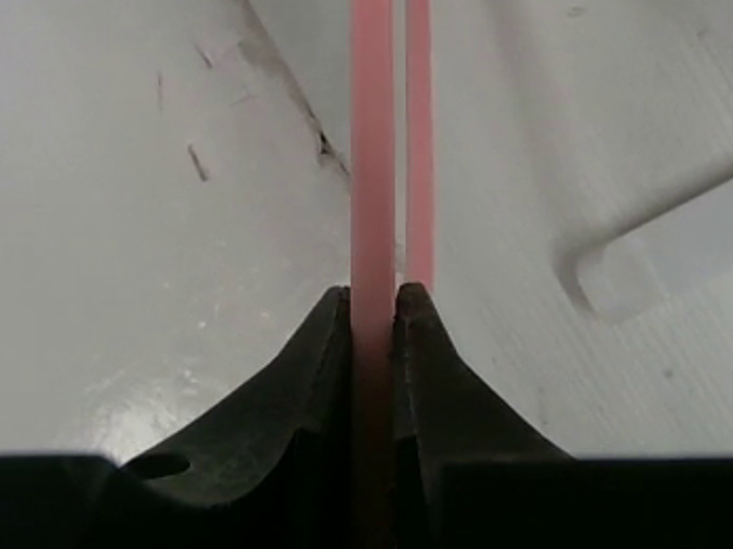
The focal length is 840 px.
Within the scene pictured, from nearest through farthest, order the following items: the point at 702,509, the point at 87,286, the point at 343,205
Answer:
the point at 702,509, the point at 343,205, the point at 87,286

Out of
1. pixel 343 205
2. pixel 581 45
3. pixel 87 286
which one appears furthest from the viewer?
pixel 87 286

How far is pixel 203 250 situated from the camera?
37.6cm

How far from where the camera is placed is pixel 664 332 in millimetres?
330

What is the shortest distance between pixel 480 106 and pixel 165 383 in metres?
0.19

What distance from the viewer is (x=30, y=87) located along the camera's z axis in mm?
388

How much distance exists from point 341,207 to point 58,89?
14.6cm

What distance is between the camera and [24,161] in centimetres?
39.4

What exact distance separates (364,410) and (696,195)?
25.5cm

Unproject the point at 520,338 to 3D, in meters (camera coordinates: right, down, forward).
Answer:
(0.064, 0.026, 0.346)

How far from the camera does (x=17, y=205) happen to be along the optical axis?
39.8 cm

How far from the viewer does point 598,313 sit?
1.101 feet

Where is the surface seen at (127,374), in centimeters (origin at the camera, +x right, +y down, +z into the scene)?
(-10.9, 4.5, 39.5)

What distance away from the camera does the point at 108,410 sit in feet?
1.31

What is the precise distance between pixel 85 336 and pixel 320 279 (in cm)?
11.8

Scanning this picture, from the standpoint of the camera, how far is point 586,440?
34.5 cm

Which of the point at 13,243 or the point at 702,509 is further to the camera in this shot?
the point at 13,243

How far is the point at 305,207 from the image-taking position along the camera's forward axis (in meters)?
0.36

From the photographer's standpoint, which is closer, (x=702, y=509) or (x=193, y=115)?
(x=702, y=509)

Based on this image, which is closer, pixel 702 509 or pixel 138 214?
pixel 702 509

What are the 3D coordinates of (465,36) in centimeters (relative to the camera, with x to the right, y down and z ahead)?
(4.1, -9.8, 33.5)

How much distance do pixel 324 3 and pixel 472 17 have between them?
0.210ft

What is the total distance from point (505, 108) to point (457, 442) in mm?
272
